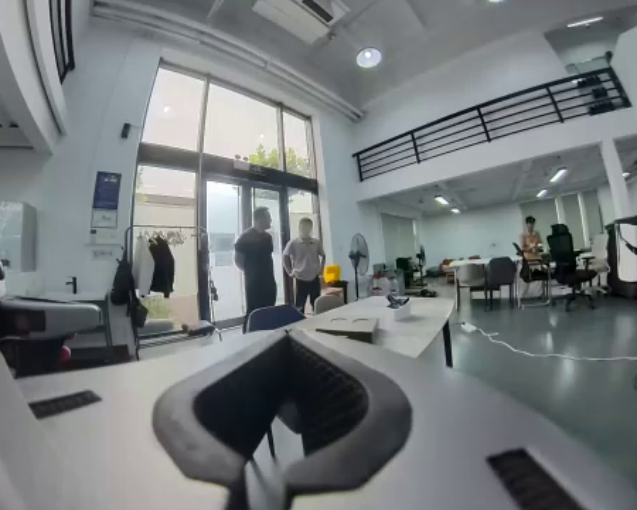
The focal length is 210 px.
**How far is the spot at pixel column 429, row 143 from me, looking through this camera?**
3.94 metres

**Tell me the distance between the camera and the spot at pixel column 303, row 186.**
4.31 metres

**Estimate the camera's range to the spot at pixel column 176, row 242.**
2.32 metres

**At what distance from the camera does the spot at pixel column 119, row 166 appear?**
1.79 metres

